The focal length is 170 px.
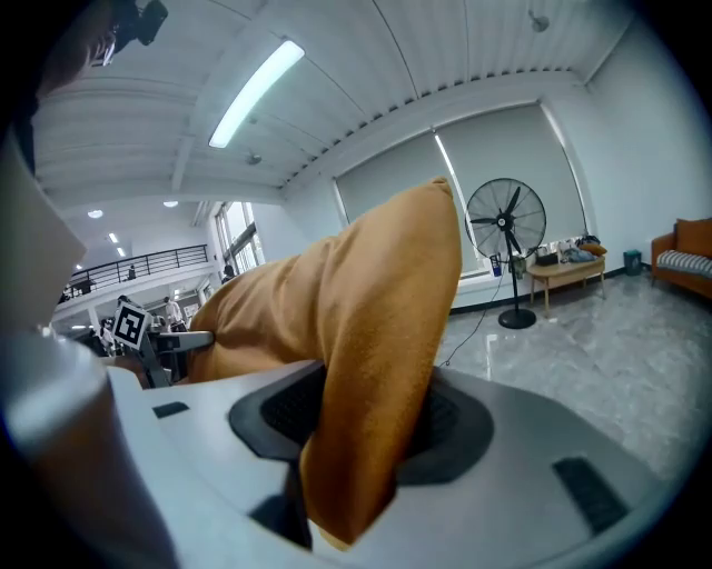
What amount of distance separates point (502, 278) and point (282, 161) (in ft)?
11.670

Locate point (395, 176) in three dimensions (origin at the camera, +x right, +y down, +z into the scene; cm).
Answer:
(52.5, -156.4, 221.2)

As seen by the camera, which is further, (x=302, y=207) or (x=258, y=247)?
(x=258, y=247)

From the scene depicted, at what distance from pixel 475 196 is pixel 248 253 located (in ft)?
18.778

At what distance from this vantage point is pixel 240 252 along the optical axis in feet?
16.137

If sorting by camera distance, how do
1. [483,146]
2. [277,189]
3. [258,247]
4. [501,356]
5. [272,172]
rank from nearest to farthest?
[501,356] < [483,146] < [272,172] < [277,189] < [258,247]

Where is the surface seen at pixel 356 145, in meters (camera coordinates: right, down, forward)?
(-0.048, -1.995, 2.046)

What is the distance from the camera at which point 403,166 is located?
2.121 m

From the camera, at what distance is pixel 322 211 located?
2.755 metres

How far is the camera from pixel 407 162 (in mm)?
2079

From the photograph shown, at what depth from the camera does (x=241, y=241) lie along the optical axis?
4.663 metres

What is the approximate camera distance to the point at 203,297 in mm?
5281

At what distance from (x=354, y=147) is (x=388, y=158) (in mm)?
539

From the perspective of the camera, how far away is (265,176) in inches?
93.07

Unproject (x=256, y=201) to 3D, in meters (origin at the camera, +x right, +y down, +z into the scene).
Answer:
(-1.894, -1.476, 2.628)

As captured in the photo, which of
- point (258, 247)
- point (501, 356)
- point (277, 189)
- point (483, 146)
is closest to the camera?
point (501, 356)

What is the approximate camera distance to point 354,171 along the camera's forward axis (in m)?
2.480

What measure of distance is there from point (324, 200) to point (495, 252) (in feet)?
8.528

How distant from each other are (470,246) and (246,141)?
3.217 m

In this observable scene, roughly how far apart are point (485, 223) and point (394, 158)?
5.395 feet

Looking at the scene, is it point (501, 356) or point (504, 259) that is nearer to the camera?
point (501, 356)

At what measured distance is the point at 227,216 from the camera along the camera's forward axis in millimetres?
4843

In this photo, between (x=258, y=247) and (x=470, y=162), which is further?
(x=258, y=247)
